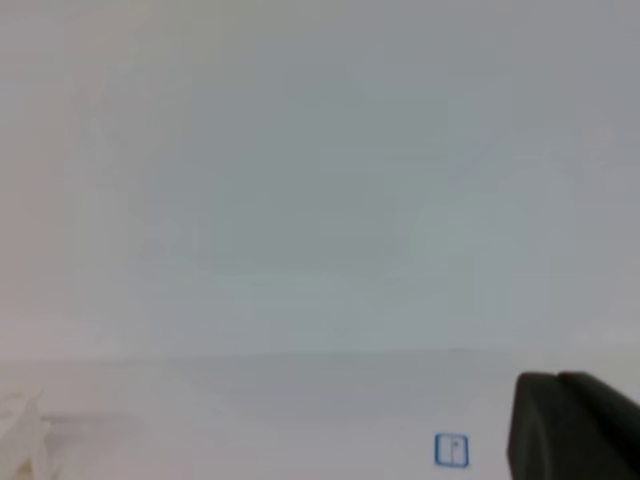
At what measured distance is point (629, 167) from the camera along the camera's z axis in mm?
554

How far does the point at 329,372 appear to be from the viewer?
0.58m

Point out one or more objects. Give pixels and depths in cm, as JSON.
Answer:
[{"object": "rack", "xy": [21, 440], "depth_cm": 42.1}]

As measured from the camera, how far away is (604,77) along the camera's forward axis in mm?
520

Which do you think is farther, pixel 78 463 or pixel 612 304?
pixel 612 304

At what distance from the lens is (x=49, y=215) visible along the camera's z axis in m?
0.57

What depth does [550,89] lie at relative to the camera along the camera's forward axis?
0.52 meters

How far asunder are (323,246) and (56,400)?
28.1cm

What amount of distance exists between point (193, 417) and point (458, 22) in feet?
1.30

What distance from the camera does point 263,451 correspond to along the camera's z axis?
0.48 meters

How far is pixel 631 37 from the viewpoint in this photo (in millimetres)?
507

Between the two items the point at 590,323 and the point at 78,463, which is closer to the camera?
the point at 78,463

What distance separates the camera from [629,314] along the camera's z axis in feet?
2.00

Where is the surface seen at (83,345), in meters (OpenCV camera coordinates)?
(-0.226, 0.088, 0.615)

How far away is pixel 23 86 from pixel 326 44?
25.7 centimetres

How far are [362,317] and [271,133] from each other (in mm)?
203

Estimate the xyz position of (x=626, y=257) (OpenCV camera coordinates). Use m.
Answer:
(0.304, 0.000, 0.587)
